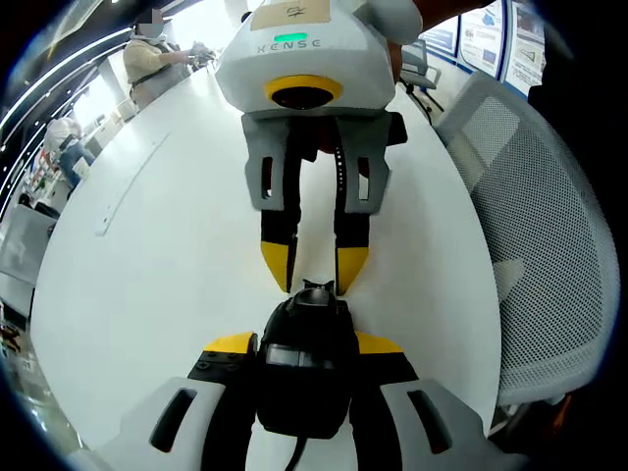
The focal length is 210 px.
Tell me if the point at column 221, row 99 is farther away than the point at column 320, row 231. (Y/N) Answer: Y
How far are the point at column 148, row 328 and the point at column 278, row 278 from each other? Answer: They're about 16.5 cm apart.
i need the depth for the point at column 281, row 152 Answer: 11.1 cm from the camera.
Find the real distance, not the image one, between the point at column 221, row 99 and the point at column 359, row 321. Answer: Best guess: 61.4 cm.
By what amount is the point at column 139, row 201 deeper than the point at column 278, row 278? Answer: Around 10.9 cm deeper.
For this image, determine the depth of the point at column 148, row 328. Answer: Roughly 16.1 cm.
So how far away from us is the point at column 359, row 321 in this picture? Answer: Its depth is about 15.9 cm.
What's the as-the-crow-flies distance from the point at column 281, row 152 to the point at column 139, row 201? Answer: I'd say 31.9 cm.
